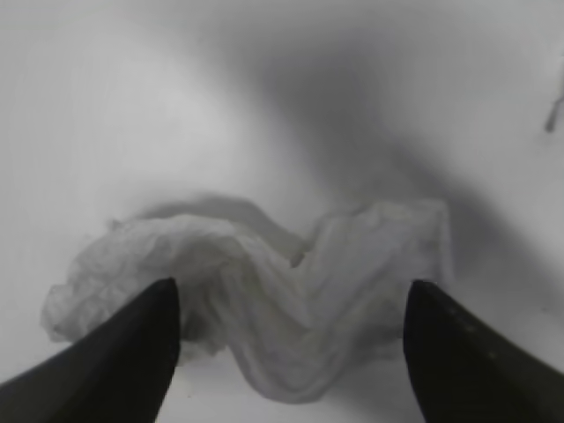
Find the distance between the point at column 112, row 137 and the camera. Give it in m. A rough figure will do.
0.16 meters
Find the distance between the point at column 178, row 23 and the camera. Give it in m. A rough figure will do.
0.15 meters
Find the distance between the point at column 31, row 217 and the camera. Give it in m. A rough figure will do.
0.16 meters
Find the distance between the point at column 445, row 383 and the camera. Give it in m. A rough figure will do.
0.09 meters
